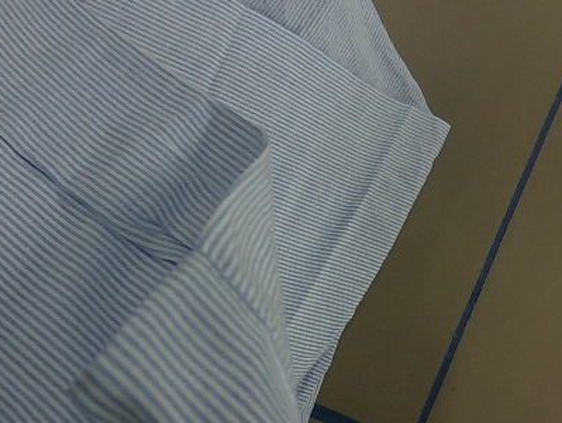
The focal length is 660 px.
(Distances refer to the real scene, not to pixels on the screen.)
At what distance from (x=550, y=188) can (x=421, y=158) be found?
7.41 inches

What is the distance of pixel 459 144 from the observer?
498 millimetres

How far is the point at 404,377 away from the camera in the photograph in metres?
0.495

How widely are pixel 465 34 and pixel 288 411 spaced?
0.385m

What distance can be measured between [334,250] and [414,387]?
15.5 cm

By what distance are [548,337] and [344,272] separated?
293mm

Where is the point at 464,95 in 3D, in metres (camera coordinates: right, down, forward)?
(0.136, -0.086, 0.492)

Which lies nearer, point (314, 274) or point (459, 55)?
point (314, 274)

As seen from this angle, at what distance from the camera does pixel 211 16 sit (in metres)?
0.346

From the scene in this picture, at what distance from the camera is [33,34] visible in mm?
256

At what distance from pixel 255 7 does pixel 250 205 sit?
0.636 feet

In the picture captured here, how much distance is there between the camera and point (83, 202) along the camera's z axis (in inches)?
9.61

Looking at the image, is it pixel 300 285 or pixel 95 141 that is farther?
pixel 300 285

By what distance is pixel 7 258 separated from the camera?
0.728 ft

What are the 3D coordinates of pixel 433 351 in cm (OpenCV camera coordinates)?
(11.7, 10.8, 51.1)

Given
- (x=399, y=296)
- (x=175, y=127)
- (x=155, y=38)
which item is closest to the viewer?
(x=175, y=127)

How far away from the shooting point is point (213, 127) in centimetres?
26.7

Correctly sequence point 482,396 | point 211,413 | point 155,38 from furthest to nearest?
point 482,396, point 155,38, point 211,413

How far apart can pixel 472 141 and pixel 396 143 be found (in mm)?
95

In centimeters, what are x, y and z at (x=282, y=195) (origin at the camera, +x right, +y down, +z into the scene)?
(0.1, -1.0, 39.1)

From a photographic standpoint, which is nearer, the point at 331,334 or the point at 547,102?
the point at 331,334

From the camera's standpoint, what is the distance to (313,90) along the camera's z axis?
15.60 inches

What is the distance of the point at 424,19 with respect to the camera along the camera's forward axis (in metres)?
0.455
